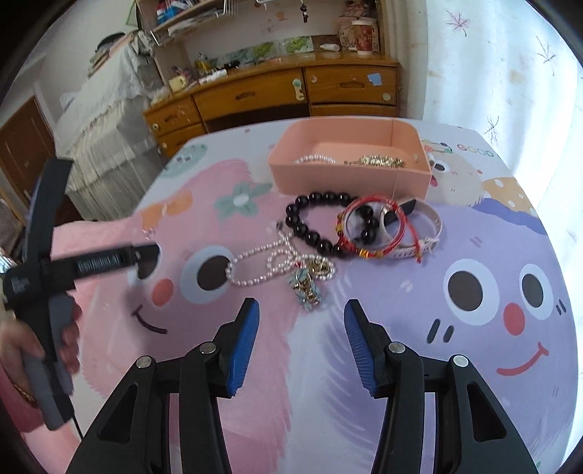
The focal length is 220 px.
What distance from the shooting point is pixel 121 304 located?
0.216m

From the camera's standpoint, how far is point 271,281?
0.204m

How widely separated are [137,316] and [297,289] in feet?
0.639

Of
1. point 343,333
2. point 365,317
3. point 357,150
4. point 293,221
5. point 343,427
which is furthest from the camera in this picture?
point 357,150

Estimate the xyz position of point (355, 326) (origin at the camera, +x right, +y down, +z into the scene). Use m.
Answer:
(0.025, 0.034, 0.097)

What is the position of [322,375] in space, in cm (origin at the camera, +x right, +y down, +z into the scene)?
(1.6, 9.4, 15.1)

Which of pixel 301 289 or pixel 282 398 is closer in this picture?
pixel 282 398

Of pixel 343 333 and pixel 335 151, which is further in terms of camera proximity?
pixel 335 151

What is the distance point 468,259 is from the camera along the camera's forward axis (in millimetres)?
180

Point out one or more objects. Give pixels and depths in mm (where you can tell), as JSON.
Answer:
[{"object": "red string bracelet", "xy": [375, 226]}, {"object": "black bead bracelet", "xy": [313, 233]}, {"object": "pink tray", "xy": [349, 175], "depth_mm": 219}, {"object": "pearl necklace", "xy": [262, 269]}, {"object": "pearl strand", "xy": [315, 159]}, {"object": "white band", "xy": [430, 222]}]

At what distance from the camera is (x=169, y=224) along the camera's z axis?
281 millimetres

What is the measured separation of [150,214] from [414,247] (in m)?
0.377

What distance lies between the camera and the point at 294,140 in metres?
0.294

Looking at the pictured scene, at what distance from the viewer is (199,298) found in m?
0.206

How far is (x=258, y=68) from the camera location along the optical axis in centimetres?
64.2

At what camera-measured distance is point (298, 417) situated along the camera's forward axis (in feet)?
0.439

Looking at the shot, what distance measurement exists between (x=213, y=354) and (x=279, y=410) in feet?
0.358

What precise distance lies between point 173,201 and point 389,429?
0.378m
